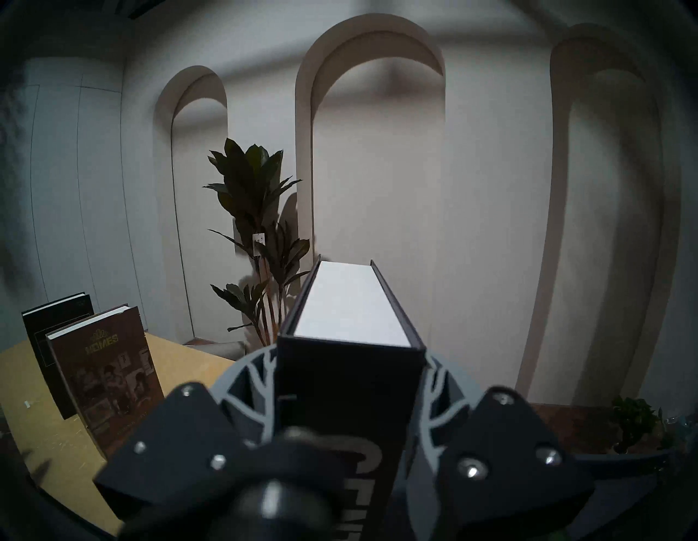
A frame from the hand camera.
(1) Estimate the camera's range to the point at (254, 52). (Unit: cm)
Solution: It's 138.6 centimeters away.
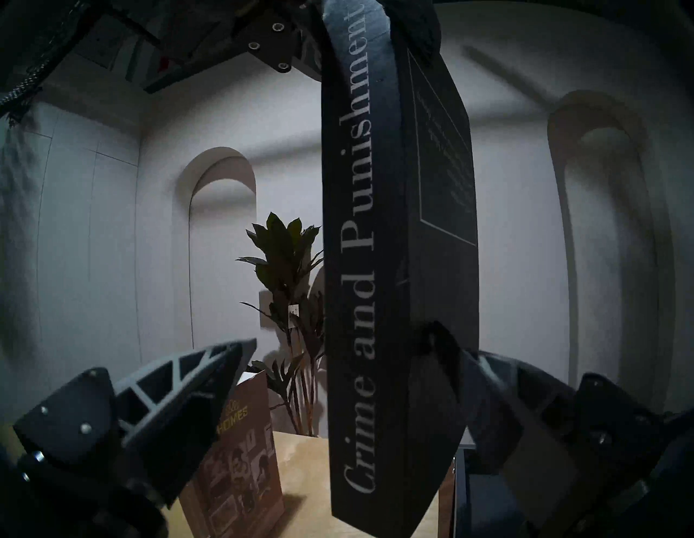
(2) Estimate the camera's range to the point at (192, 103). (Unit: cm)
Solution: It's 191.8 centimeters away.
